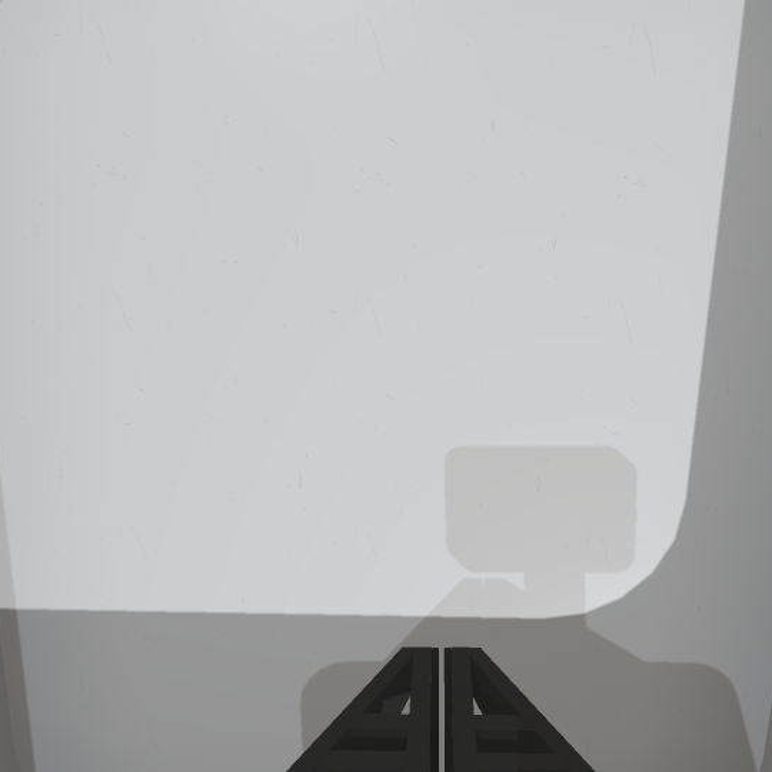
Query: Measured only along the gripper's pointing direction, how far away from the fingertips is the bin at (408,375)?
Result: 10.5 cm
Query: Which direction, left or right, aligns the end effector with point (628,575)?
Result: right
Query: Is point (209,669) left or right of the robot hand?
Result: left
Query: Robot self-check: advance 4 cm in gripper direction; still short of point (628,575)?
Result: yep
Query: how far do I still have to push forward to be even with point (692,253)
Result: 10.9 cm
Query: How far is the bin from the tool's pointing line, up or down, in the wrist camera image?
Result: up: 1.0 cm
